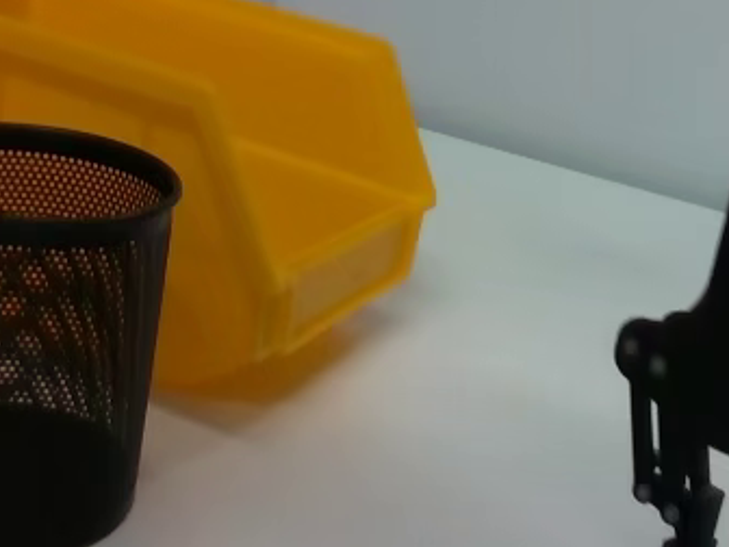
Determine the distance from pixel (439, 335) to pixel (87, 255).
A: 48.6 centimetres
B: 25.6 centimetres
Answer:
B
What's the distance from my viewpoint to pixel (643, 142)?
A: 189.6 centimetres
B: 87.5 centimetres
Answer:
B
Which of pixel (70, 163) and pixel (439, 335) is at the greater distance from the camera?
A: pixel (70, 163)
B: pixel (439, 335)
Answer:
B
